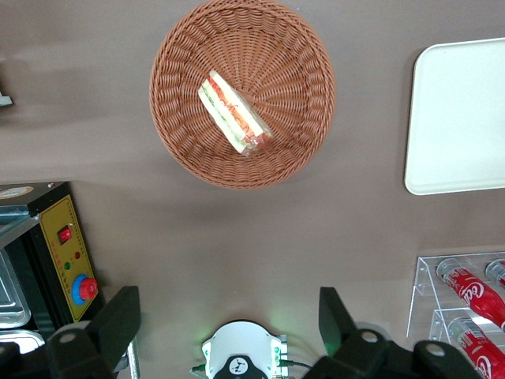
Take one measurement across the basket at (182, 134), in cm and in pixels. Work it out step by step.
True size ≈ 29.0 cm
Edges: (149, 94), (334, 94)
Size in the image = 334 - 149 = 185 px
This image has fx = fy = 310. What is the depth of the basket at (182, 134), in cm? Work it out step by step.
Depth = focal length · true size / size in the image = 310 · 29.0 / 185 = 48.6 cm
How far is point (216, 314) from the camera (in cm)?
70.4
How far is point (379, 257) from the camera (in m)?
0.652
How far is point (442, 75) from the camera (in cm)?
51.8
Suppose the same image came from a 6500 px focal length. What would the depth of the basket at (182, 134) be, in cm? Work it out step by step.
Depth = focal length · true size / size in the image = 6500 · 29.0 / 185 = 1018.9 cm
